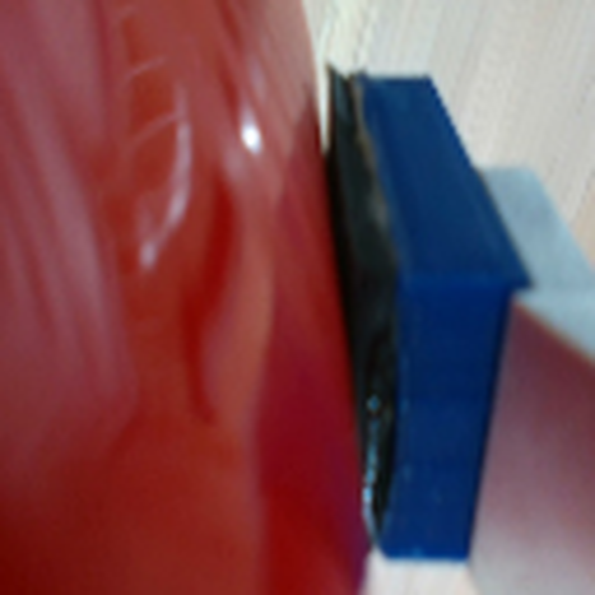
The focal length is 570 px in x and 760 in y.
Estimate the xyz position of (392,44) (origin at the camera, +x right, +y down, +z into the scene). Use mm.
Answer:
(59, -117, 358)

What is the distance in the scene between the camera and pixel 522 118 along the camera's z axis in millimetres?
376

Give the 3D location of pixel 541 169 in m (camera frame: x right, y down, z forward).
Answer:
(0.164, -0.064, 0.391)

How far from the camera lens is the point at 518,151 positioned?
0.385m

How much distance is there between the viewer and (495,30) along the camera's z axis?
0.352 meters

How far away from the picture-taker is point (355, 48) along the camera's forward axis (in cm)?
36.0

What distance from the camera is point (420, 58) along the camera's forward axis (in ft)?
1.184

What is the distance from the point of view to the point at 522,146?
15.10 inches

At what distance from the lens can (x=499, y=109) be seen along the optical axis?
14.71 inches

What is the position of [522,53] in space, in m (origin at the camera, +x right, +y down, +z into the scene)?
(0.139, -0.112, 0.358)

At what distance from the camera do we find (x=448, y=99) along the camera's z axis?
14.72 inches

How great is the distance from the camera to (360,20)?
13.90 inches
